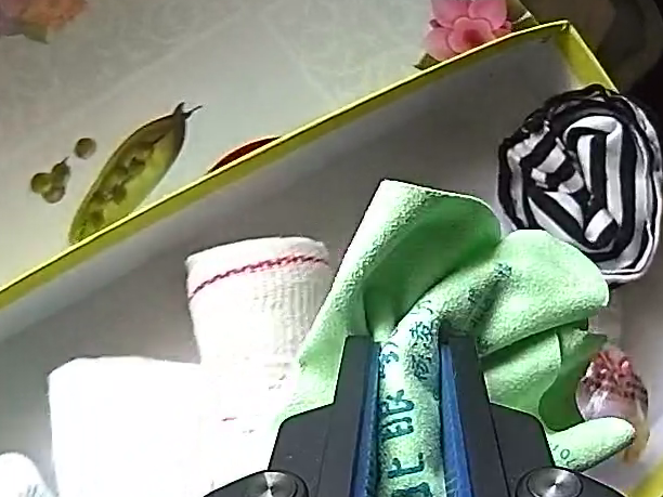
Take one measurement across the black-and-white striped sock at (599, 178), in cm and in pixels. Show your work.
True span ≈ 5.7 cm
Opposite edges: (515, 129), (662, 216)
Span in pixels = √((662 − 515)² + (216 − 129)²) = 171 px
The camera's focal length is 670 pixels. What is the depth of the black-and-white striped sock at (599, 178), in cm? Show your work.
Distance = focal length × true span ÷ span in pixels = 670 × 5.7 ÷ 171 = 22.3 cm
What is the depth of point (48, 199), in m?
0.188
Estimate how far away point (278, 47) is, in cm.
22.8
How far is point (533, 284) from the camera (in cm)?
13.2
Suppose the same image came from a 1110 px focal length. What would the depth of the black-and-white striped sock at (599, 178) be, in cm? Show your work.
Distance = focal length × true span ÷ span in pixels = 1110 × 5.7 ÷ 171 = 37.0 cm
